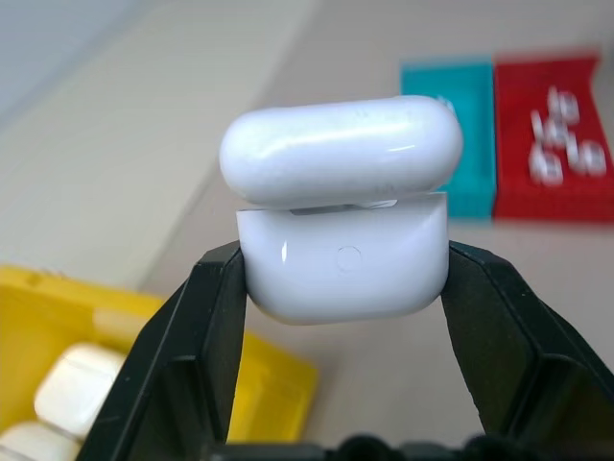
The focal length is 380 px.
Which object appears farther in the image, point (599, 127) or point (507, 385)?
point (599, 127)

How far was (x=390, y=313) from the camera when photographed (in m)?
0.088

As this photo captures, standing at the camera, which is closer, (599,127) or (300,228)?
(300,228)

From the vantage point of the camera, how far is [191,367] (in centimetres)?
6.1

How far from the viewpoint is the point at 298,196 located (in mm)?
77

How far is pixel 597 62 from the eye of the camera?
0.270 m

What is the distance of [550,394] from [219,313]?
59 millimetres

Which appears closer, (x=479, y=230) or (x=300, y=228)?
(x=300, y=228)

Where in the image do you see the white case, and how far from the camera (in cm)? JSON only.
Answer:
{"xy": [342, 265], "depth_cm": 8.6}

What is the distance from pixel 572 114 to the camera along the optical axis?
0.248 m

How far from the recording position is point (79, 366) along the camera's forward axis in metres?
0.193

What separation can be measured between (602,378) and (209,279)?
0.227 ft

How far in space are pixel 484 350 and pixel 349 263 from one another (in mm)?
32

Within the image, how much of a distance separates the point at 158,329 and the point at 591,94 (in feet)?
1.030

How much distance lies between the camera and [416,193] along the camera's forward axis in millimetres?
79

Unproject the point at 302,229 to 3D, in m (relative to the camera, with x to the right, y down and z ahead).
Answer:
(-0.001, -0.001, 0.086)

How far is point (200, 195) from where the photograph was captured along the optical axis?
11.36 inches

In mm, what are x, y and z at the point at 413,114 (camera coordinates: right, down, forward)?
(21, -23, 74)
